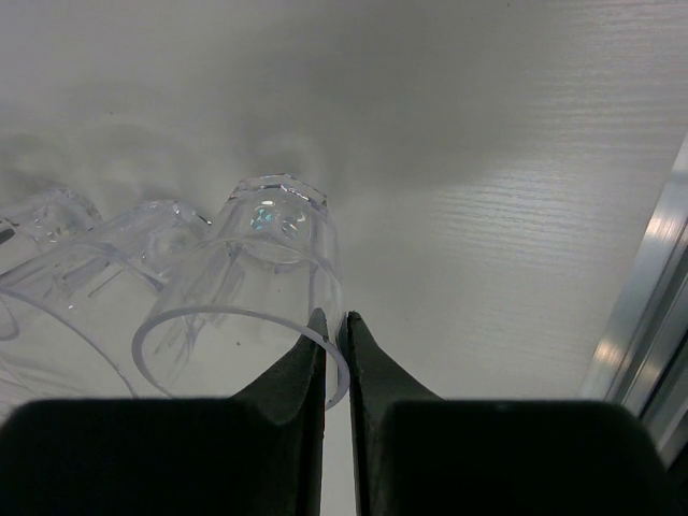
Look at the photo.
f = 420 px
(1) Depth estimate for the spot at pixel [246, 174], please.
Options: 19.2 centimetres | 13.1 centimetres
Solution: 19.2 centimetres
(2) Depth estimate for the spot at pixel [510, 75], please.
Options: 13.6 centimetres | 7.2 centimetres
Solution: 13.6 centimetres
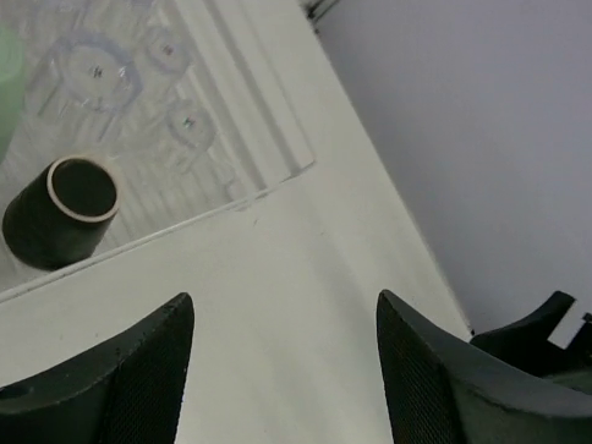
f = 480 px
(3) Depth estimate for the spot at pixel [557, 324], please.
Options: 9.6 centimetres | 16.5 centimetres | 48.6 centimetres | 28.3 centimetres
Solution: 48.6 centimetres
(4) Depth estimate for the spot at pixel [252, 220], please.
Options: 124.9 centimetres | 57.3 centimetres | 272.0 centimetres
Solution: 57.3 centimetres
